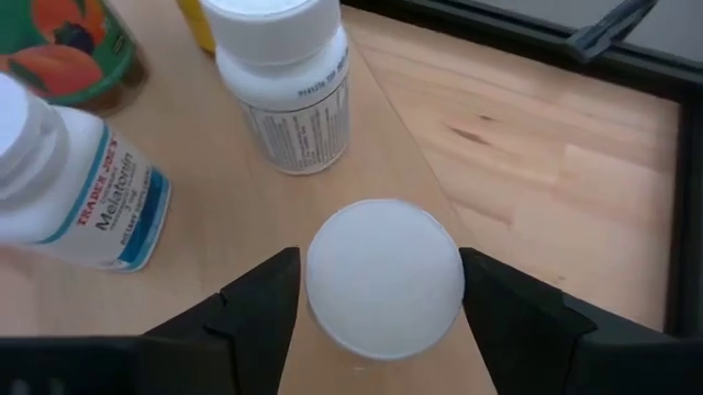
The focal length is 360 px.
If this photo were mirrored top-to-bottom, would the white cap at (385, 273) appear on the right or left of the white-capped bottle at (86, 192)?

Right.

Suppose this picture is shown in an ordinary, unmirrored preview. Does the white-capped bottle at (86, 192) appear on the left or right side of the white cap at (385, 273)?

Left.

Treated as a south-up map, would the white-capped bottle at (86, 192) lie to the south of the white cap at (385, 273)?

Yes.

